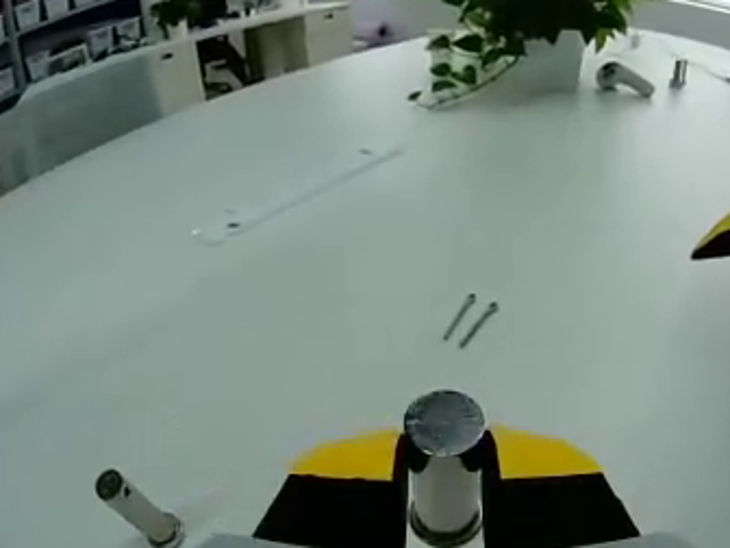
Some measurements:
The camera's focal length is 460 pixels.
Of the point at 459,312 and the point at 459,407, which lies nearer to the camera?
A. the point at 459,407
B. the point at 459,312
A.
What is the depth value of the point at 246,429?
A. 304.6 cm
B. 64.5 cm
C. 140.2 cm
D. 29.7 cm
D.
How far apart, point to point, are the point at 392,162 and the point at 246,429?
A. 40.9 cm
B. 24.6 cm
A.
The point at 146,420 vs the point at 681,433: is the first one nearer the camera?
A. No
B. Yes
A.
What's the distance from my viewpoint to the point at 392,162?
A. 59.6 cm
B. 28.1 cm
A.
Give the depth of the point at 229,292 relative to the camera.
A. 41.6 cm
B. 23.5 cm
A.
